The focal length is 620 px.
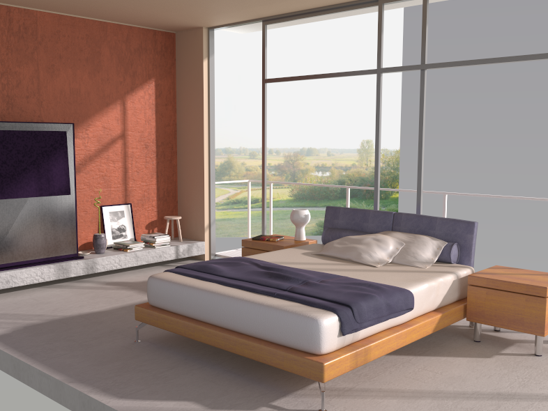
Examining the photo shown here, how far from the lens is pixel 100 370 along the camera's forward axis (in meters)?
4.45

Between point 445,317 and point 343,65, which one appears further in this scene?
point 343,65

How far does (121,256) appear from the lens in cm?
753

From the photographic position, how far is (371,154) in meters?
26.2

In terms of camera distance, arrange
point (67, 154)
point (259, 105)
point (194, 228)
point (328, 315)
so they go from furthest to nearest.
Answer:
point (259, 105) → point (194, 228) → point (67, 154) → point (328, 315)

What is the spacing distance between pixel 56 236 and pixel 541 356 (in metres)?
5.10

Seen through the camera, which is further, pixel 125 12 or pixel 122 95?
pixel 122 95

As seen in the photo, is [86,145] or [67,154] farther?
[86,145]

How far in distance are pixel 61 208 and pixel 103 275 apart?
105 cm

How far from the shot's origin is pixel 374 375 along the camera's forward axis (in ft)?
14.4

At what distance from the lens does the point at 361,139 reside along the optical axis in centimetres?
2605

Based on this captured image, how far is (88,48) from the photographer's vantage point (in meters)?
7.64

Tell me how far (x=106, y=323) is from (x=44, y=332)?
0.54 metres

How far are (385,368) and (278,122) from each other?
21454mm

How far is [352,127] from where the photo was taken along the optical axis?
1021 inches

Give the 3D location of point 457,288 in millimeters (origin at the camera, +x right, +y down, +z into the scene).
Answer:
(1524, 694, 5161)

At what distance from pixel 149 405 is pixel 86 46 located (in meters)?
5.18

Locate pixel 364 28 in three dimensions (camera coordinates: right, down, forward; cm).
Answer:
(375, -728, 2558)

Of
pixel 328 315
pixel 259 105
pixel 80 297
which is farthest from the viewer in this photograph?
pixel 259 105

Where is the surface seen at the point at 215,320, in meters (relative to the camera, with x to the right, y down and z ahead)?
(-0.43, 0.83, 4.46)

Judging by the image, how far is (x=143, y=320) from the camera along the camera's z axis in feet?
16.4

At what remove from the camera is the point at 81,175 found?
7.70m

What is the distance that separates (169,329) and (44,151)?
10.4 feet
